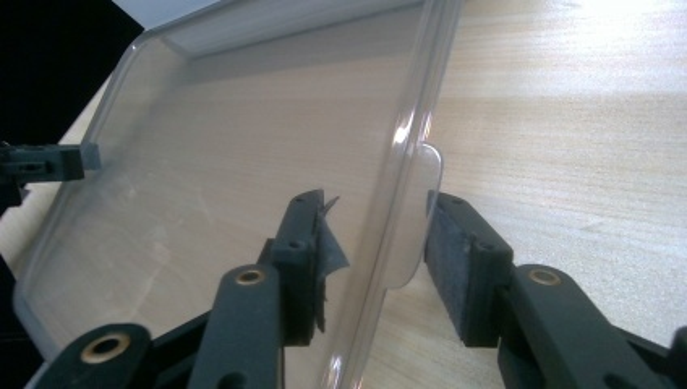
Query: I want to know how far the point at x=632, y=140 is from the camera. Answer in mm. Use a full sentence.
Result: The distance from the camera to the point at x=632, y=140 is 107 mm.
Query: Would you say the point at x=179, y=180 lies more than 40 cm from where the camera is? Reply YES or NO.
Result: NO
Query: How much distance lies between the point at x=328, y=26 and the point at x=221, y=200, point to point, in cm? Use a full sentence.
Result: The point at x=328, y=26 and the point at x=221, y=200 are 13.1 cm apart.
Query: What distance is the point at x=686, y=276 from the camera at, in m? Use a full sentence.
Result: The point at x=686, y=276 has a depth from the camera of 0.088 m.
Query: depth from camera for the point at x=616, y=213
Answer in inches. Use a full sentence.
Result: The point at x=616, y=213 sits 4.0 in from the camera.
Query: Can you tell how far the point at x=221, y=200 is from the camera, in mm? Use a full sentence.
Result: The camera is separated from the point at x=221, y=200 by 202 mm.
